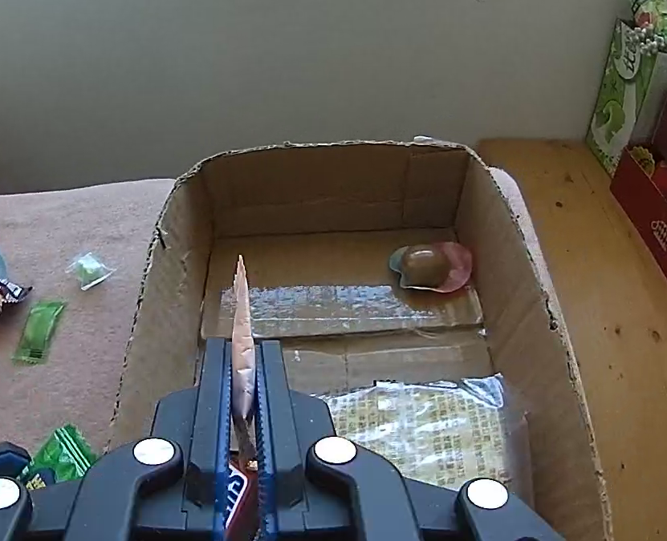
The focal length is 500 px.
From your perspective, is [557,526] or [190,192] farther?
[190,192]

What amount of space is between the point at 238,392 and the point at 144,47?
681mm

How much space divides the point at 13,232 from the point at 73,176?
0.56 meters

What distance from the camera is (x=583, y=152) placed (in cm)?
79.3

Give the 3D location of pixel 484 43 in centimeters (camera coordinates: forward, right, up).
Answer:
(67.3, 24.3, 33.3)

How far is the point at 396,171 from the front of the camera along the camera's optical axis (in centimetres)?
28.3

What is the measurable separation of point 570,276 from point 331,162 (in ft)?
1.55

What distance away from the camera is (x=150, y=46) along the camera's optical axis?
636 mm

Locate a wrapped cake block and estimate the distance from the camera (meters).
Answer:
(433, 429), 0.185 meters

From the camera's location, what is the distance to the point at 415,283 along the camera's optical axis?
0.27 metres

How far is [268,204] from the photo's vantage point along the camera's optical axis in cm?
29.3

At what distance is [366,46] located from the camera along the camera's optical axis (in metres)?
0.67

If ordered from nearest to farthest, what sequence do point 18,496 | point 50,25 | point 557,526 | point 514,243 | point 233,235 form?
point 18,496, point 557,526, point 514,243, point 233,235, point 50,25

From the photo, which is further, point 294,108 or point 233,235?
point 294,108

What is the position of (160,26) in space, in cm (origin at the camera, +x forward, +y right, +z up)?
(61.4, -23.8, 35.0)

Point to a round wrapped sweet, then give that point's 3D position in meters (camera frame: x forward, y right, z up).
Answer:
(433, 268), at (0.268, 0.055, 0.000)

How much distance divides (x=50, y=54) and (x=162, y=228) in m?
0.60

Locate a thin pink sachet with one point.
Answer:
(242, 331)

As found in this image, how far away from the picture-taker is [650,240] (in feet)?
2.08

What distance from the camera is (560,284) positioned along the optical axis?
0.61 metres
